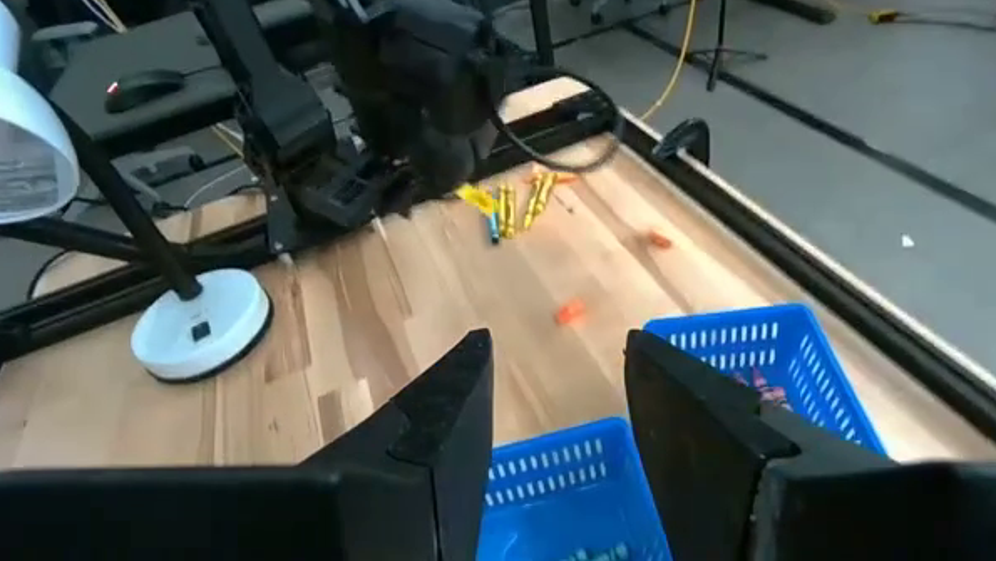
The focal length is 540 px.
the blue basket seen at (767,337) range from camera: 38.2 cm
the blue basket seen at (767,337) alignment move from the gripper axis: 16.6 cm to the right, 13.1 cm down
